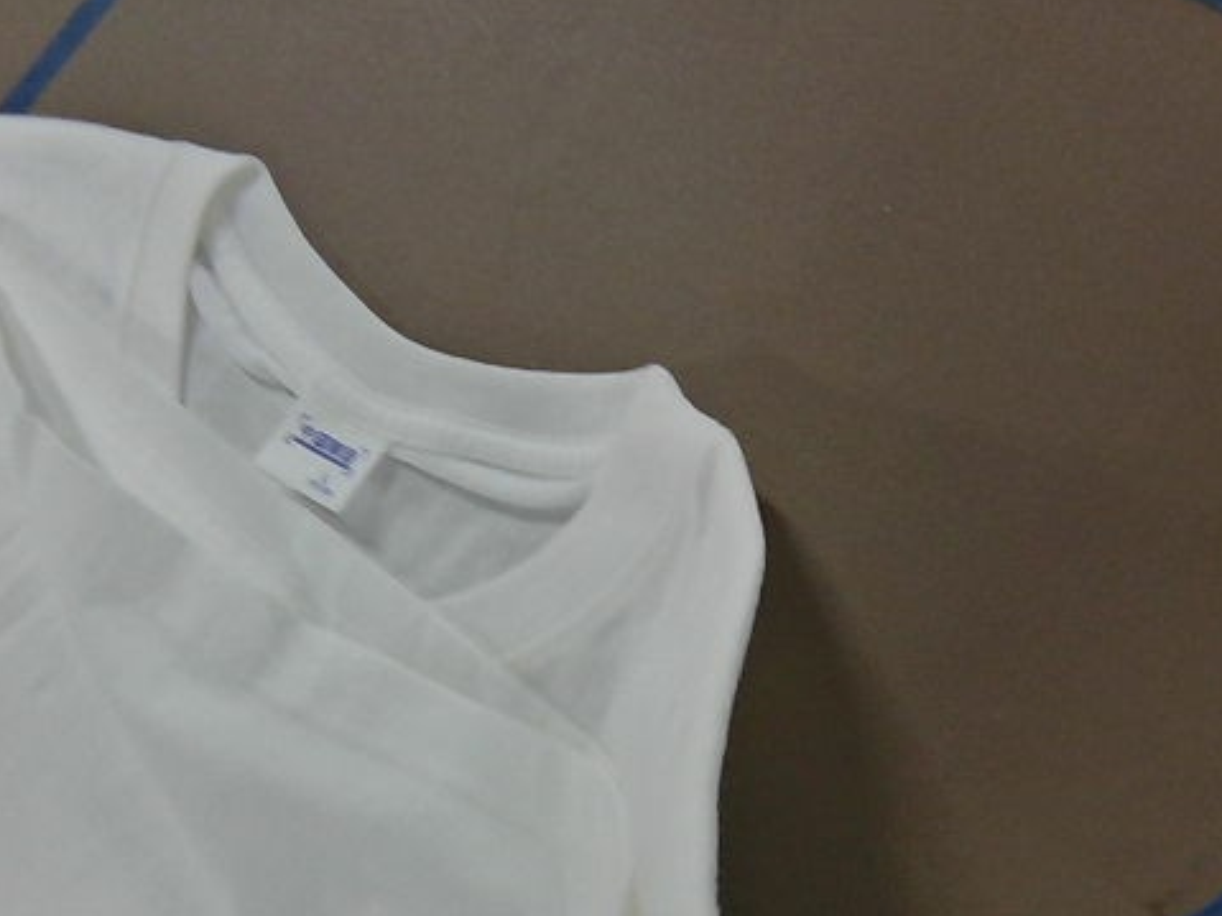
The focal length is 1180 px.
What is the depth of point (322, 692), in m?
0.29
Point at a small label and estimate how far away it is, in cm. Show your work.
Position in the image: (322, 460)
Edge pixels: (296, 489), (337, 427)
Size in the image = √((337 - 296)² + (489 - 427)²) = 74 px
Physical size ≈ 2.0 cm
Distance = focal length · physical size / size in the image = 1180 · 2.0 / 74 = 31.9 cm
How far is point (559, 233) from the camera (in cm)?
33.0
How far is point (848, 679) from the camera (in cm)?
29.2
